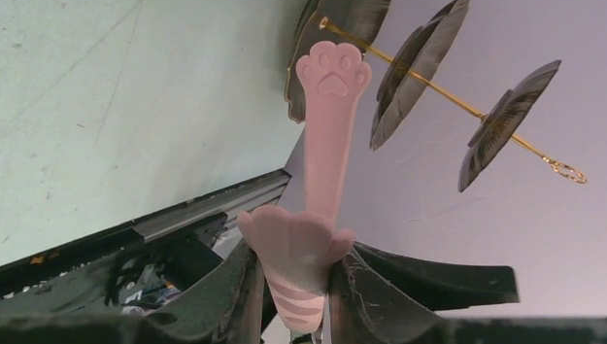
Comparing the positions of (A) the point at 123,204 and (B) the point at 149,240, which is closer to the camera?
(A) the point at 123,204

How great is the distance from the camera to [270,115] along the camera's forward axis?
563mm

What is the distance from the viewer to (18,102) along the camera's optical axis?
242 mm

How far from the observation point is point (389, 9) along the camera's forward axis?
26.52 inches

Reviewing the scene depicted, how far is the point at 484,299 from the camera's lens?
0.776 feet

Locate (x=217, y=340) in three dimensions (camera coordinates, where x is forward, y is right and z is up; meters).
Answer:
(0.060, -0.013, -0.024)

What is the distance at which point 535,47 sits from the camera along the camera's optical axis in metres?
0.605

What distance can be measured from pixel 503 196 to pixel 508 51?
0.220 m

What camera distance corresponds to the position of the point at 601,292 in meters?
0.623

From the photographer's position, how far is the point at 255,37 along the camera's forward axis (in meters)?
0.423

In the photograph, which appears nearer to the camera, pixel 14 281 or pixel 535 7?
pixel 14 281

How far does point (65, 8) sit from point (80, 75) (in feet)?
0.150

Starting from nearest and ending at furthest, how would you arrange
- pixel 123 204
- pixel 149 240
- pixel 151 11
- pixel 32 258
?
pixel 151 11 < pixel 32 258 < pixel 123 204 < pixel 149 240

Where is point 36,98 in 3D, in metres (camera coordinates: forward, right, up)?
(0.251, -0.160, 0.044)

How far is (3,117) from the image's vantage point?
23.9 cm

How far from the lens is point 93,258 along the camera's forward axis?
39.0cm

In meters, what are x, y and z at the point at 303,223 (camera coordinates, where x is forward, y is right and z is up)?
(0.121, 0.000, -0.015)

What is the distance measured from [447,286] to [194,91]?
0.273 m

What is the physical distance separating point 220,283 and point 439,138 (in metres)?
0.637

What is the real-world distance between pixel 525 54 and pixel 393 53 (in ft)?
0.635

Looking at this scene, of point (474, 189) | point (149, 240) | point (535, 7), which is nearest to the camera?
point (149, 240)

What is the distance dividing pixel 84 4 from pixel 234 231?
1.541 ft

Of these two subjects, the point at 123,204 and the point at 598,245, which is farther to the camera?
the point at 598,245
